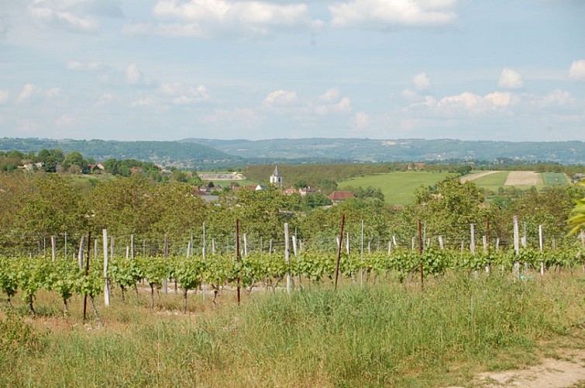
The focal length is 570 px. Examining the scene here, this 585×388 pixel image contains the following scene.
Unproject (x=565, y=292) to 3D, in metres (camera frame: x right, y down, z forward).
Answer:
(4.76, 1.73, 10.02)

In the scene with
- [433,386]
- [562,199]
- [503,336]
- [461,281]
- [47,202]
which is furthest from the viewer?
[562,199]

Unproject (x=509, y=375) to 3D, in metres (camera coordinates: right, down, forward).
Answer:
(2.55, 2.14, 6.75)

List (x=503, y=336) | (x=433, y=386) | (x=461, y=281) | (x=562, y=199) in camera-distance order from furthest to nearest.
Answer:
(x=562, y=199)
(x=461, y=281)
(x=503, y=336)
(x=433, y=386)

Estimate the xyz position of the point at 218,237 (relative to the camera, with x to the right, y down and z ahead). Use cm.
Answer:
(-399, 233, 3108)

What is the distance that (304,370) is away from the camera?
262 inches

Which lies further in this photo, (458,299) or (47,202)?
(47,202)

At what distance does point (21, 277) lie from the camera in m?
13.5

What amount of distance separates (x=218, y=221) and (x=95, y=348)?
25.9 m

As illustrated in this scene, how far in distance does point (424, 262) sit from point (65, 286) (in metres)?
8.93

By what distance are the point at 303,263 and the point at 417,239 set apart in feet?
54.6

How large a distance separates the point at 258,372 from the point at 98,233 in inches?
1237

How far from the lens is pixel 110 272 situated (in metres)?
14.7

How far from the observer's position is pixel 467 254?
54.2 ft

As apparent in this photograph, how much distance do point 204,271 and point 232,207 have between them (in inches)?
890

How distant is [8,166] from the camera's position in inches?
3091

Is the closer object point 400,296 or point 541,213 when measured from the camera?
point 400,296

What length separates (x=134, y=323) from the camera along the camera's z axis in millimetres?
9953

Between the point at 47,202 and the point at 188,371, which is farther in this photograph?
the point at 47,202

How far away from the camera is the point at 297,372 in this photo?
21.6 ft

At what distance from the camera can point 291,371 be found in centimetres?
646

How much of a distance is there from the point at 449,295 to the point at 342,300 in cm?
179

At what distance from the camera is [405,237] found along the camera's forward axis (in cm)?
3173
